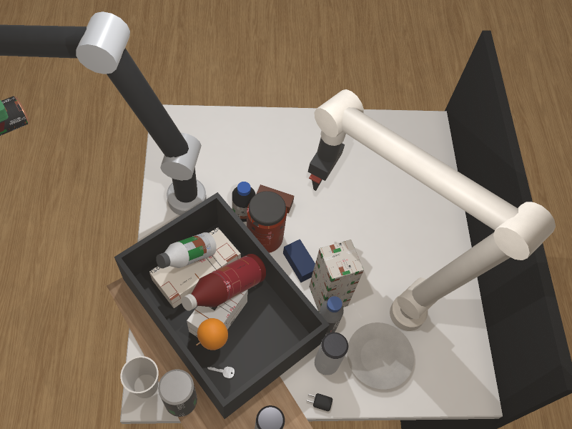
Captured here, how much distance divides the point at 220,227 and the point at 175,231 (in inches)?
5.42

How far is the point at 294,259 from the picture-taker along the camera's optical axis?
140.2 cm

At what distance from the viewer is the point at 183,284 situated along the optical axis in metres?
1.340

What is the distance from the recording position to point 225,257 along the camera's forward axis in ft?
4.517

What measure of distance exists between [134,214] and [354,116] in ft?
5.042

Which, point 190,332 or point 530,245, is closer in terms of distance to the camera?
point 530,245

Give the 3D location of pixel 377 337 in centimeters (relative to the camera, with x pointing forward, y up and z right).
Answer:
(136.2, -26.7, 20.0)

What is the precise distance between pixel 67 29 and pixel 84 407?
142.8 centimetres

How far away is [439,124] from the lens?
1.658 metres

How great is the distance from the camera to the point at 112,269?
2.315 m

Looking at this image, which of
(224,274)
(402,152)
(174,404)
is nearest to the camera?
(402,152)

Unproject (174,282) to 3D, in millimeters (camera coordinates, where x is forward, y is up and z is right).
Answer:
(1342, -146, -238)

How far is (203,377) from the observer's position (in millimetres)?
1179

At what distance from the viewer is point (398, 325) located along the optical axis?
1.370 meters

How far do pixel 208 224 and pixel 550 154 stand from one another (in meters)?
1.853

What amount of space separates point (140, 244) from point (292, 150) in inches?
19.09

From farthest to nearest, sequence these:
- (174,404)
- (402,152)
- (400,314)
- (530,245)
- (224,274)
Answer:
1. (400,314)
2. (224,274)
3. (174,404)
4. (402,152)
5. (530,245)

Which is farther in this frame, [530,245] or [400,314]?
[400,314]

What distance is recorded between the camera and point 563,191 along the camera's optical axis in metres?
2.620

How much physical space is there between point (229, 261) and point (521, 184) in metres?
0.626

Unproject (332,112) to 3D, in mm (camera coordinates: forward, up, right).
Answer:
(1077, 175, 79)

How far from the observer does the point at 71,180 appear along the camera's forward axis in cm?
248.2

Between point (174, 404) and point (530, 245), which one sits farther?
point (174, 404)
